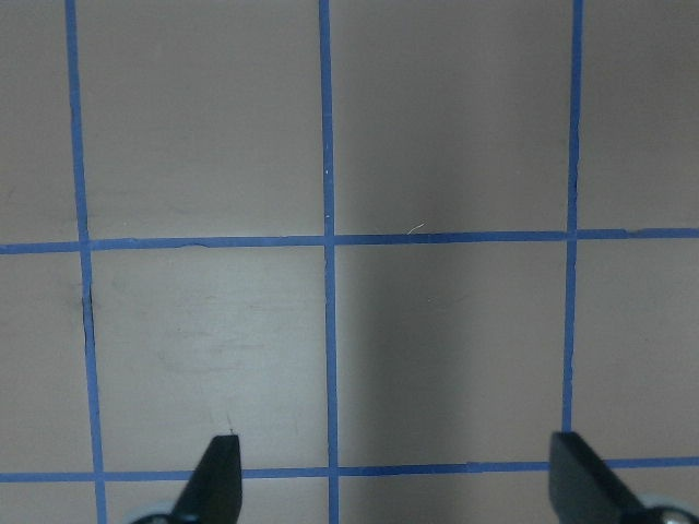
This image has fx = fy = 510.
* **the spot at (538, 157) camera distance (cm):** 49.6
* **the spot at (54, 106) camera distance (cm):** 48.5
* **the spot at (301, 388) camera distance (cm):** 51.3
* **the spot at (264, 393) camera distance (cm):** 51.3
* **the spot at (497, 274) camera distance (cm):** 50.5
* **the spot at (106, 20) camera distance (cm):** 47.8
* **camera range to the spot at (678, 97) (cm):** 49.2
